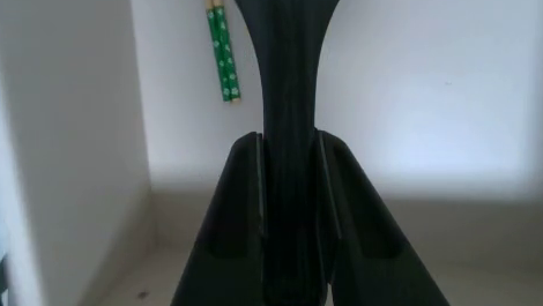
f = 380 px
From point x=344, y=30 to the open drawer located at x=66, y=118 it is 8.2 in.
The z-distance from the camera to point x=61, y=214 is 9.0 in.
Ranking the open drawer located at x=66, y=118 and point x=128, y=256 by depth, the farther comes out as point x=128, y=256.
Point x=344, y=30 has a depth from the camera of 11.5 in.
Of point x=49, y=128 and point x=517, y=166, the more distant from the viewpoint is point x=517, y=166.
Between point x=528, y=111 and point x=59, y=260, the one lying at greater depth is point x=528, y=111.
